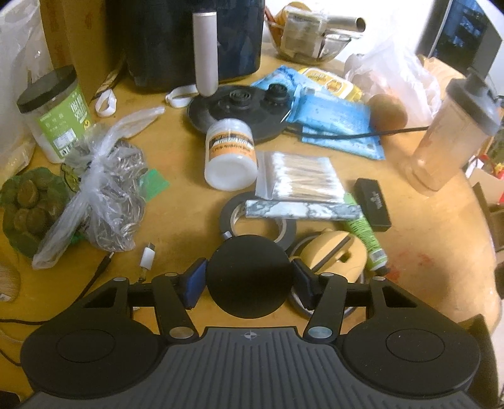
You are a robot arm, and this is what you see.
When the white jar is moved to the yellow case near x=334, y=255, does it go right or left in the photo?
Right
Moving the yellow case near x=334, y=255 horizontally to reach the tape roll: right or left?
Left
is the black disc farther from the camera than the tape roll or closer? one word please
Closer
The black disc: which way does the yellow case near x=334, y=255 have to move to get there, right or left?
Left
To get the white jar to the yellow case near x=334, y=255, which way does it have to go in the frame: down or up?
Down
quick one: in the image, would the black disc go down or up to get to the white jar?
Up
